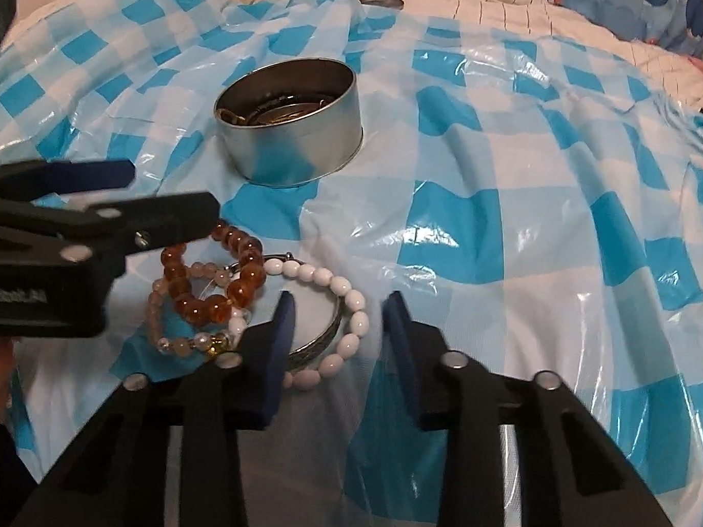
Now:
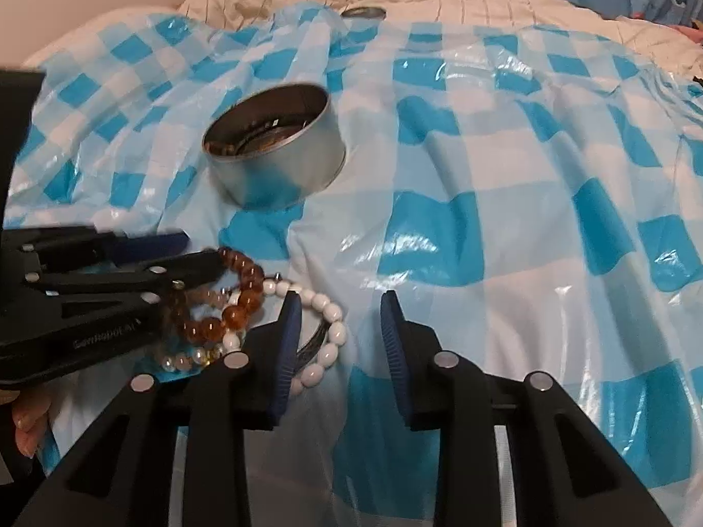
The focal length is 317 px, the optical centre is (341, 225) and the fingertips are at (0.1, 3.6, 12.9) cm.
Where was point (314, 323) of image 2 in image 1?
[331, 310]
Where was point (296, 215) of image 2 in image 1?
[309, 193]
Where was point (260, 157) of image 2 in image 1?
[273, 130]
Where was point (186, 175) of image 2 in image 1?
[191, 141]
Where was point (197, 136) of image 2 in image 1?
[207, 102]
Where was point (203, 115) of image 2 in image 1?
[213, 82]
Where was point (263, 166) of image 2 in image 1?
[275, 140]
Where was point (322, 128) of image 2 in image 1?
[342, 107]
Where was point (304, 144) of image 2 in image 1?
[321, 122]
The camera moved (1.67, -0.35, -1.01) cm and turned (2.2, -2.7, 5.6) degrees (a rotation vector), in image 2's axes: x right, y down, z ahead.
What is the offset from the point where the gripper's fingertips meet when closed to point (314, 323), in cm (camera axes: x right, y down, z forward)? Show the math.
In image 1: (331, 310)
Lens distortion: small
With the camera's turn undone = (331, 310) rotated by (-2.2, 2.7, -5.6) degrees = (355, 323)
Disparity in x = 355 - 314 = 41 px
Pixels from centre = 355 - 341 = 14 px
Depth = (focal length * move right - pixels from centre * move ahead) / disparity = (317 * 1.67 - 14 * (-1.01)) / 41 = (529.39 - (-14.14)) / 41 = 543.53 / 41 = 13.3 cm
Right of the camera ~ -1.2 cm
Down from the camera ~ 4.3 cm
Offset = (right, down, depth) - fingertips = (-1.2, 4.3, 13.3) - (0.1, 3.6, 12.9) = (-1.3, 0.7, 0.4) cm
Between the fingers? yes
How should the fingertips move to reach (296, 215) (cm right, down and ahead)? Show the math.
In image 1: (309, 193)
Lens distortion: small
With the camera's turn undone = (309, 193) rotated by (-2.2, 2.7, -5.6) degrees = (322, 208)
Disparity in x = 322 - 296 = 26 px
Pixels from centre = 322 - 341 = -19 px
Depth = (focal length * move right - pixels from centre * move ahead) / disparity = (317 * 1.67 - (-19) * (-1.01)) / 26 = (529.39 - 19.19) / 26 = 510.2 / 26 = 19.6 cm
Right of the camera = (x - centre x) * depth / focal length = (296 - 341) * 19.6 / 317 = -2.8 cm
Down from the camera = (y - centre y) * depth / focal length = (215 - 225) * 19.6 / 317 = -0.6 cm
Offset = (right, down, depth) - fingertips = (-2.8, -0.6, 19.6) - (0.1, 3.6, 12.9) = (-2.9, -4.2, 6.7) cm
Between the fingers? no
